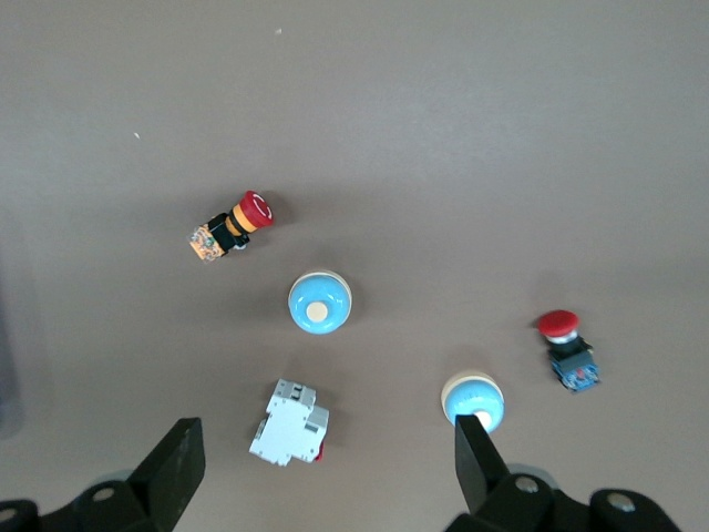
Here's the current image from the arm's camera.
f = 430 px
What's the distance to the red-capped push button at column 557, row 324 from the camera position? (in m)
About 0.417 m
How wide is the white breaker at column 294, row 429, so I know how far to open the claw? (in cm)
About 6.2 cm
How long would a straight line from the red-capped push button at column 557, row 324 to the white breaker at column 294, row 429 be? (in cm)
About 28.5 cm
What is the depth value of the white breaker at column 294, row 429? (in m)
About 0.441 m
